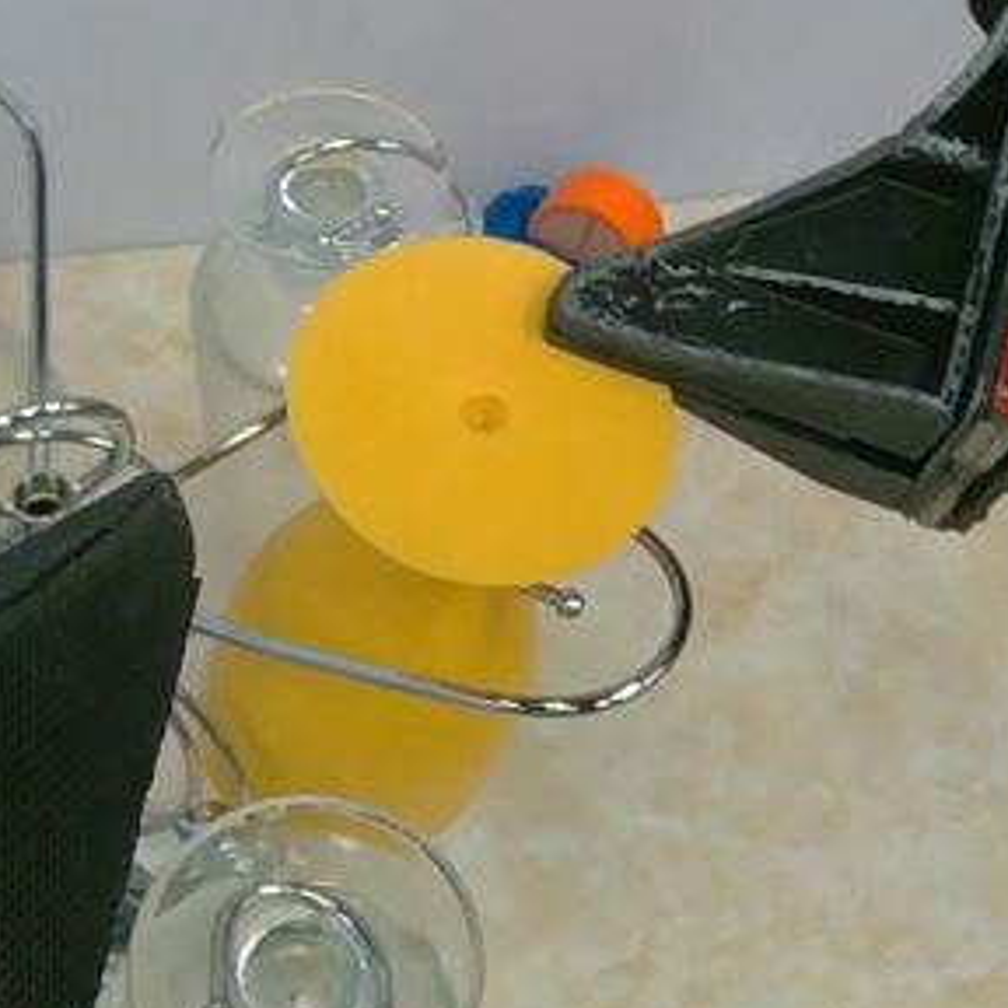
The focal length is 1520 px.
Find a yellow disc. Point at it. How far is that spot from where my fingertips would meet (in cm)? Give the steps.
Where the fingertips would meet: pixel (651, 498), depth ≈ 14.9 cm
Yellow disc: pixel (488, 449), depth ≈ 28.2 cm
Ahead = object depth - fingertip depth = 28.2 - 14.9 = 13.3 cm
Right of the fingertips ≈ -3.0 cm
Down from the fingertips ≈ 0.8 cm
Distance = √(ahead² + right² + down²) = √(13.3² + (-3.0)² + 0.8²) = 13.7 cm
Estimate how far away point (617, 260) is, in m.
0.30
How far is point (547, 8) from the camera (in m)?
0.74
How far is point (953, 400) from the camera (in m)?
0.28
